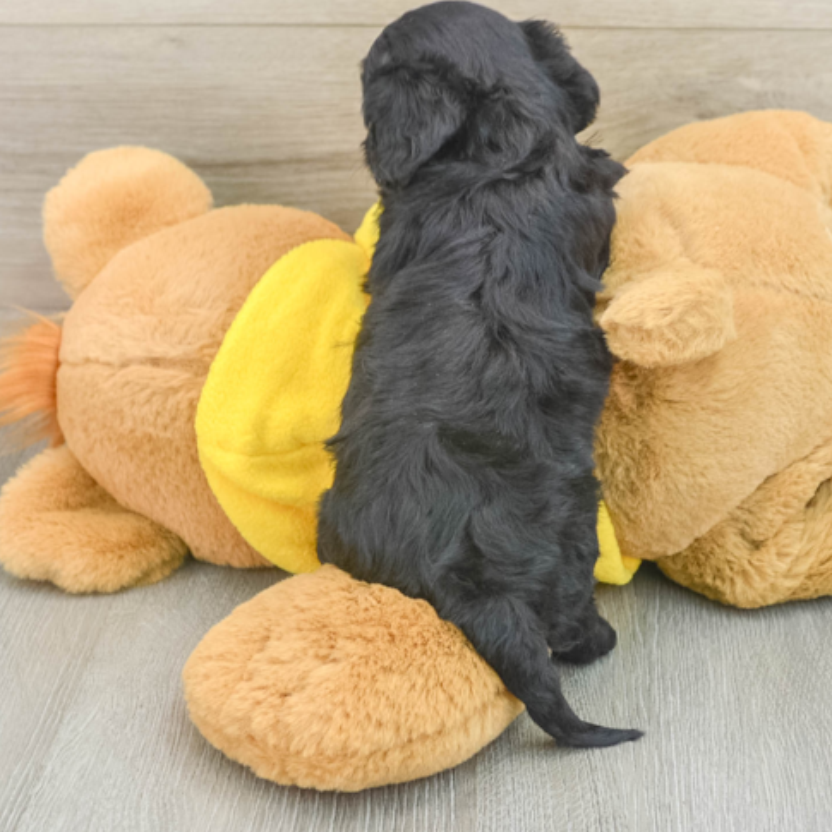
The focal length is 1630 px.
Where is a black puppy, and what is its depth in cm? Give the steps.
Pixel: (484, 350)
Endpoints: (469, 6), (546, 731)
Size in pixels = sqrt((546 - 469)^2 + (731 - 6)^2) = 729 px
Physical size ≈ 27.7 cm
Distance from the camera = focal length * physical size / size in pixels = 1630 * 27.7 / 729 = 61.9 cm
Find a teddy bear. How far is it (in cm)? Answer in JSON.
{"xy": [687, 438], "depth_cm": 64.9}
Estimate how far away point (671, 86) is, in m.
0.779
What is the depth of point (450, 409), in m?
0.606
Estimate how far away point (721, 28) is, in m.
0.766
